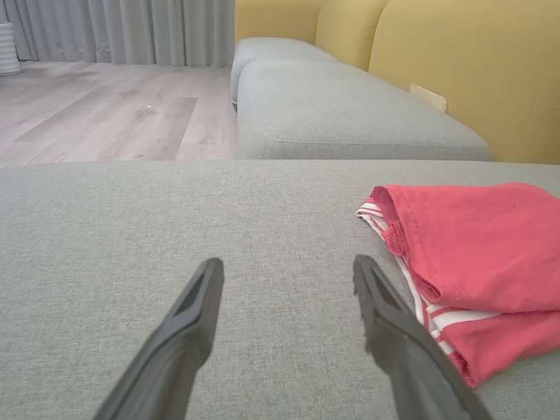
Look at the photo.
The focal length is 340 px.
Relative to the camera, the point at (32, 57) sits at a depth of 3329 millimeters.
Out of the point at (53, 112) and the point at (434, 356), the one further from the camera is the point at (53, 112).
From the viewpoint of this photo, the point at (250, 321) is 219 millimeters away.
